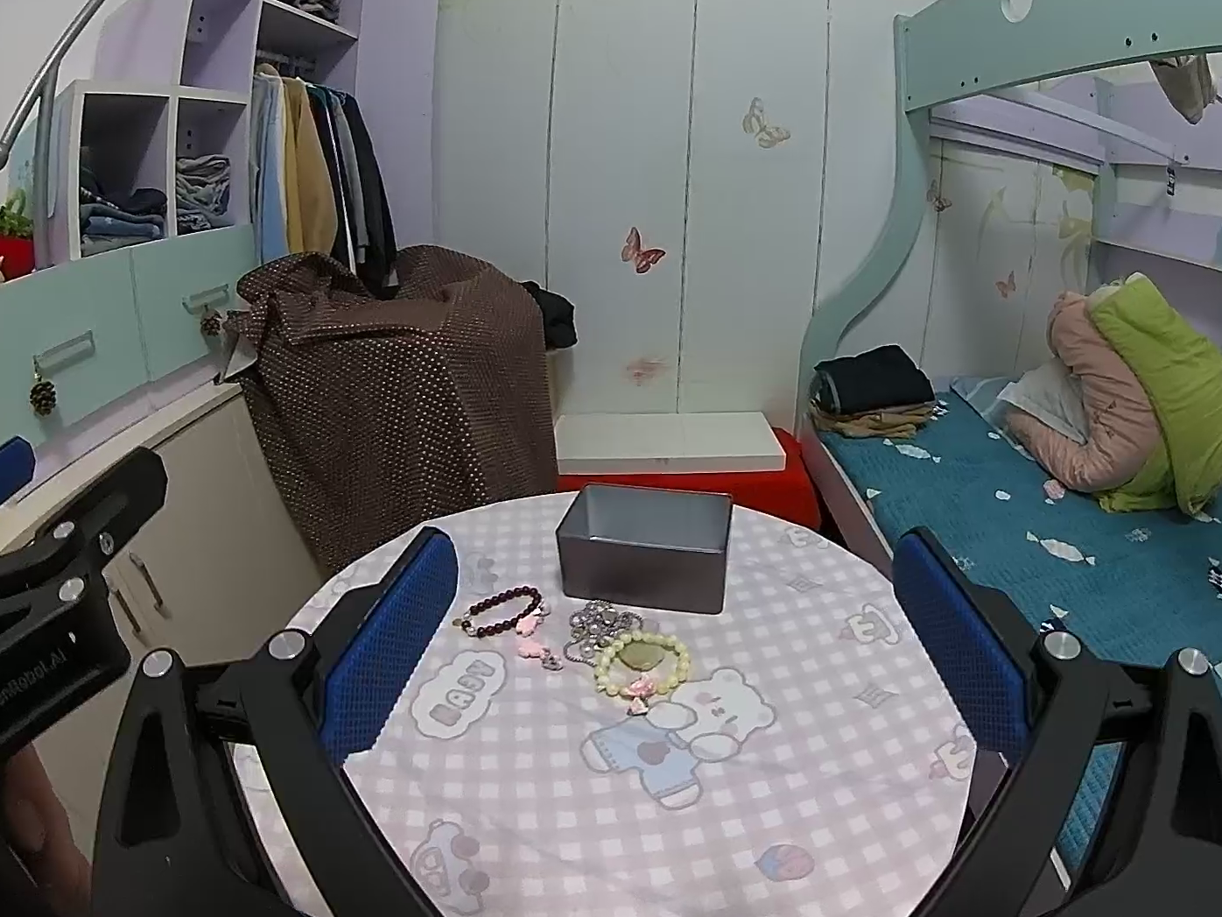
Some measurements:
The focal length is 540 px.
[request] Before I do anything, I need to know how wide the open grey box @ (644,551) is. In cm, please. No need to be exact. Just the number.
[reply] 14
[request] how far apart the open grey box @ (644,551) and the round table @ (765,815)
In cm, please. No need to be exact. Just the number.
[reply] 23
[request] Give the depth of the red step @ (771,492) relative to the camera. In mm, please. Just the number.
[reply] 1371
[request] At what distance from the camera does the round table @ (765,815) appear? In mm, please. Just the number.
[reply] 244
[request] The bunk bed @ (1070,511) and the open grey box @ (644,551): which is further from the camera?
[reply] bunk bed
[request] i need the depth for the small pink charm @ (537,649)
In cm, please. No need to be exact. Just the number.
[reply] 38
